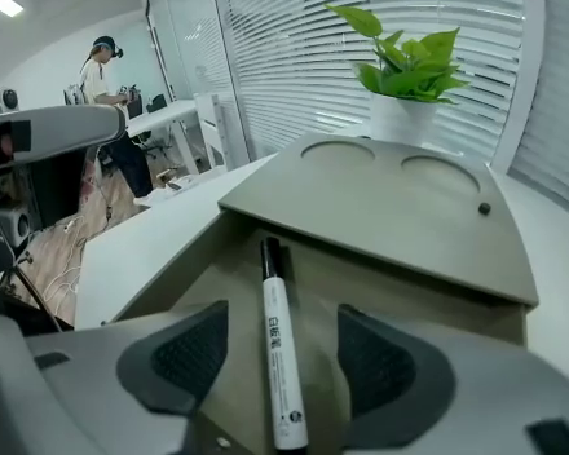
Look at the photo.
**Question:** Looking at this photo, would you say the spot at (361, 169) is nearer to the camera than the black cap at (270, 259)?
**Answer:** nope

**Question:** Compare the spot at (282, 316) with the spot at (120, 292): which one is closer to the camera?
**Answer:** the spot at (282, 316)

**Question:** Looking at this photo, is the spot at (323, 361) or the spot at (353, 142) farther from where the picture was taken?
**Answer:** the spot at (353, 142)

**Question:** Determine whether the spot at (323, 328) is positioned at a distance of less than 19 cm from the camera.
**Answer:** yep

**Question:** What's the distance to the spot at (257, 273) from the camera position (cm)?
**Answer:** 16.1 cm

